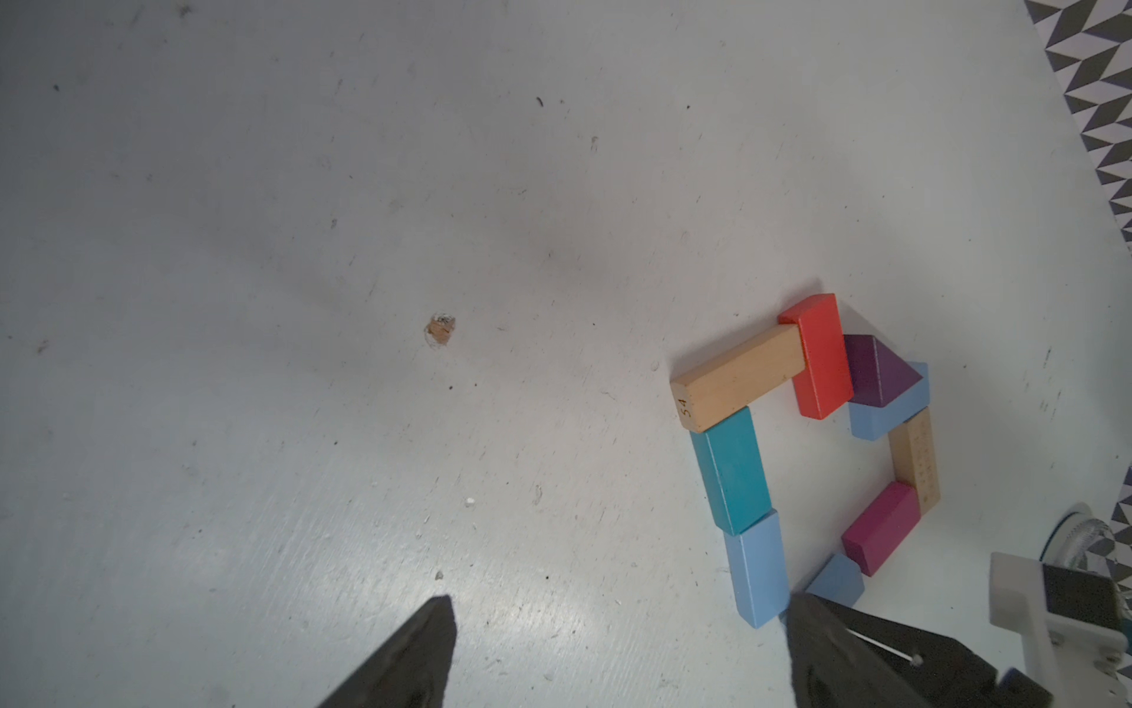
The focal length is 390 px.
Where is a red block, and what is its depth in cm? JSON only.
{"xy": [823, 384], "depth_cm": 22.8}
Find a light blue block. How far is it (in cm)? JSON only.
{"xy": [870, 421], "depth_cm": 25.3}
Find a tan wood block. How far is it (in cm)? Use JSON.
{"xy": [764, 362], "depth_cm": 20.8}
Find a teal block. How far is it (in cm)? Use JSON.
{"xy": [725, 446], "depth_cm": 20.4}
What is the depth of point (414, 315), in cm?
15.0
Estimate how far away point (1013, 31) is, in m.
0.30
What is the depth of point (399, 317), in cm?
14.8
